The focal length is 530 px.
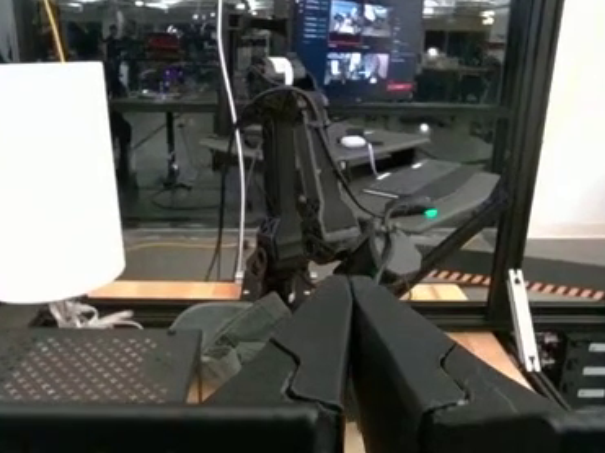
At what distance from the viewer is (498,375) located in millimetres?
65

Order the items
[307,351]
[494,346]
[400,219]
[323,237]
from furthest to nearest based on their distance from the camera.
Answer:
[400,219] > [494,346] > [323,237] > [307,351]

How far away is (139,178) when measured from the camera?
11.537 feet

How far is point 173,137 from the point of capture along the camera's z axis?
3.429 metres

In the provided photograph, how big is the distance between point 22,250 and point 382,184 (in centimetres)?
97.6

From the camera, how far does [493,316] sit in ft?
2.788

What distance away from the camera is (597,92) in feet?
10.607

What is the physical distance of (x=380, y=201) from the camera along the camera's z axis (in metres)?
1.239

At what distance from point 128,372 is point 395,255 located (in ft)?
1.009

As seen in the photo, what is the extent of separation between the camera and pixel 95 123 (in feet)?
1.804

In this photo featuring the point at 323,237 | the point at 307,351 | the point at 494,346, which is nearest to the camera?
the point at 307,351

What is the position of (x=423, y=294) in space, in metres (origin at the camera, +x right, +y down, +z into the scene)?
(0.213, 0.119, 0.940)

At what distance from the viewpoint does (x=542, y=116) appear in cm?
73.6

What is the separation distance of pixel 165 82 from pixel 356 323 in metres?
3.449

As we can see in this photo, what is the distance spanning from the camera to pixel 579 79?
3205mm

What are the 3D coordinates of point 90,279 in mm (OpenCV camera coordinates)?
(-230, 57, 572)

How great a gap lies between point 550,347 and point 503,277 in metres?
0.151

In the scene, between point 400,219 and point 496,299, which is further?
point 400,219

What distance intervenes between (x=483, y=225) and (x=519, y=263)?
0.088 m

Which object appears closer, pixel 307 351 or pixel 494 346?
pixel 307 351

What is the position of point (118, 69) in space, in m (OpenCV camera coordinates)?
(-1.154, -0.986, 3.251)

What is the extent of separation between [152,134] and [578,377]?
9.948 feet

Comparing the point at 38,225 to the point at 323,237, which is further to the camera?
the point at 323,237
